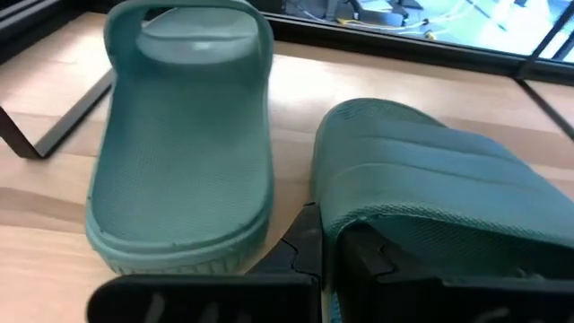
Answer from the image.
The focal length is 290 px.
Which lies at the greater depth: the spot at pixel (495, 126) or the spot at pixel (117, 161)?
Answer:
The spot at pixel (495, 126).
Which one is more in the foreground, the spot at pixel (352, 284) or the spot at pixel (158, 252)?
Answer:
The spot at pixel (352, 284).
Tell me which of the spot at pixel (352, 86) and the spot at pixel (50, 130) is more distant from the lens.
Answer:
The spot at pixel (352, 86).
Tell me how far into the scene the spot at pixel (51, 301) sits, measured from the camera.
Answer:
11.0 cm.
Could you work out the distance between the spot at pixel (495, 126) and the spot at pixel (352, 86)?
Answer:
13.5 cm.
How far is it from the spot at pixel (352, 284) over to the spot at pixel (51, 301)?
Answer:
11.7 cm.
